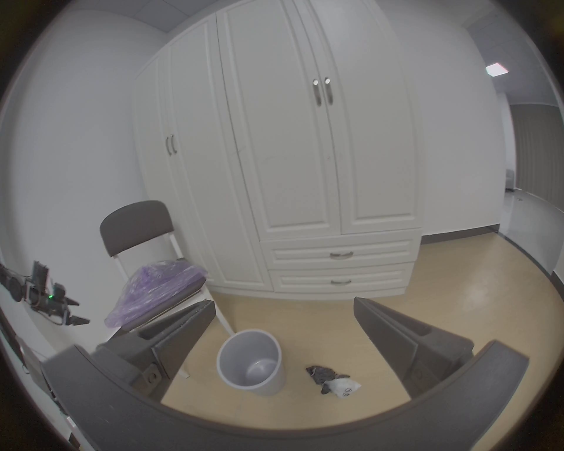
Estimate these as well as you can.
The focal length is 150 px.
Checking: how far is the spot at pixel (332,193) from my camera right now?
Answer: The spot at pixel (332,193) sits about 23.7 in away.
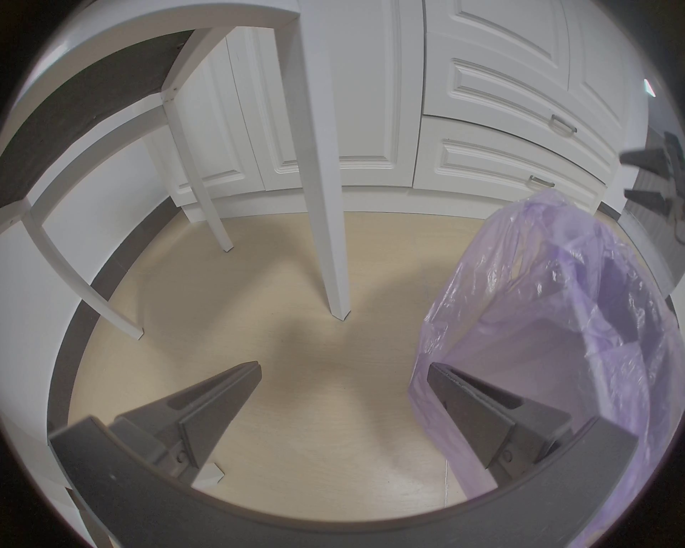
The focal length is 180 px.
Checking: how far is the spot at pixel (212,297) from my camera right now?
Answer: The spot at pixel (212,297) sits about 14.0 in away.
